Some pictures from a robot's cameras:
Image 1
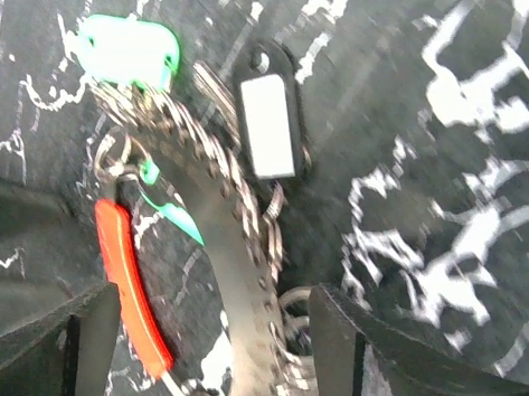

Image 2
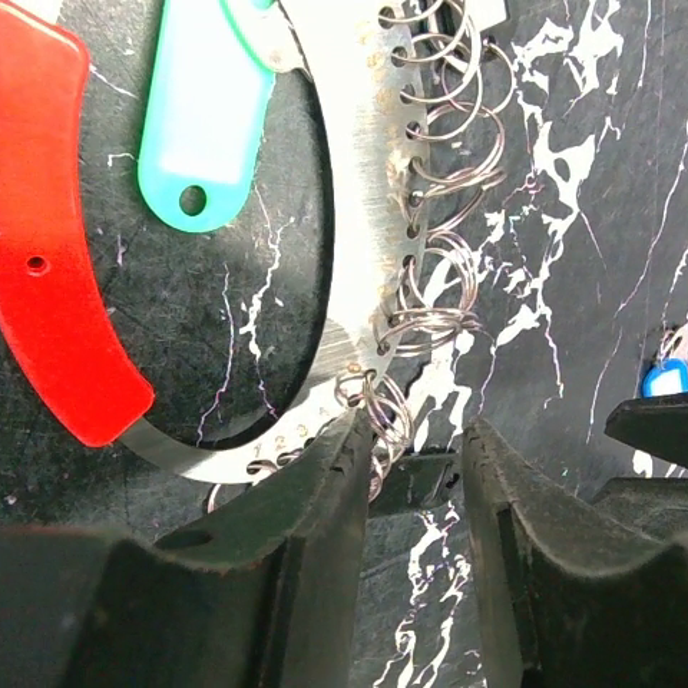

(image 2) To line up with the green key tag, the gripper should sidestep left.
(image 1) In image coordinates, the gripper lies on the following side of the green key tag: right.
